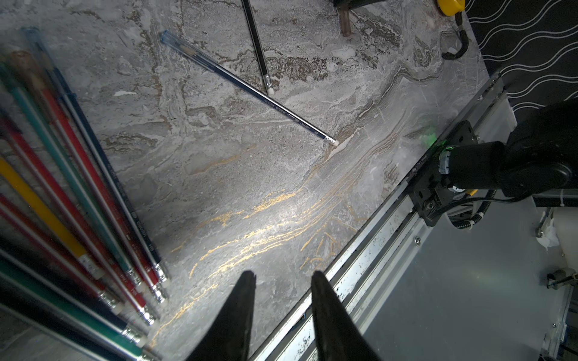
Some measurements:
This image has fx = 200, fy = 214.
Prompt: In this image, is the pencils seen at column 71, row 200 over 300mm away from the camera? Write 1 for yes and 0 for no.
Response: 0

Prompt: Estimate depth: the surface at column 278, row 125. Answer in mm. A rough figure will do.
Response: 214mm

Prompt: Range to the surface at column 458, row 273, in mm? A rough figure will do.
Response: 322mm

